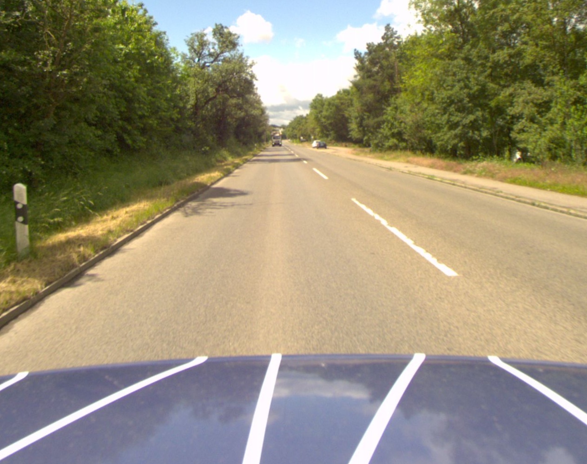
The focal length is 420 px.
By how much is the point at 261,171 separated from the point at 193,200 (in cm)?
1021

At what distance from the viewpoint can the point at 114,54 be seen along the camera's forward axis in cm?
1464

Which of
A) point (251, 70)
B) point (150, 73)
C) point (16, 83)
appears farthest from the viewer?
point (251, 70)

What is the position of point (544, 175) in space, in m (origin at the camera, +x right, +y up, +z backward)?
(8.10, 1.86, -13.87)

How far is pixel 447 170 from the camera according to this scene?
20492 millimetres

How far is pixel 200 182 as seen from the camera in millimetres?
15576

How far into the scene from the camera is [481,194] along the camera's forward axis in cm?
1315

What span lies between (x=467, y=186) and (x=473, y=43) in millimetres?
15882

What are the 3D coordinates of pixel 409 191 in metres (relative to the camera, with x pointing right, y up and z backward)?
(3.66, 1.32, -13.57)

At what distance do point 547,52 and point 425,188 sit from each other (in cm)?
1186

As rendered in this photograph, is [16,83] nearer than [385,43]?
Yes

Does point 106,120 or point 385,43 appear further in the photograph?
point 385,43

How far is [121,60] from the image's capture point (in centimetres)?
1681

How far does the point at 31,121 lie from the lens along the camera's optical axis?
9.35 m

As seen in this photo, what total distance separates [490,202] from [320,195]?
4542mm

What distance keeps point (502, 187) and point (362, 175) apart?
19.9 feet

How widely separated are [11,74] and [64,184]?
12.2 feet

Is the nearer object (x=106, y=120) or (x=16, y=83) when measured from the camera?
(x=16, y=83)

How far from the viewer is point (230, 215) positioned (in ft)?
31.6

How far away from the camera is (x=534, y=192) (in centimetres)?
1324

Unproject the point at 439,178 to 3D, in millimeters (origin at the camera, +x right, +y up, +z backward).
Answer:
(6077, 2269, -17823)

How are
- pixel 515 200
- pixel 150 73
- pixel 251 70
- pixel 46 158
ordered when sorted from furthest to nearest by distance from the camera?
pixel 251 70 > pixel 150 73 > pixel 515 200 > pixel 46 158

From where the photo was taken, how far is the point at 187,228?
8368mm
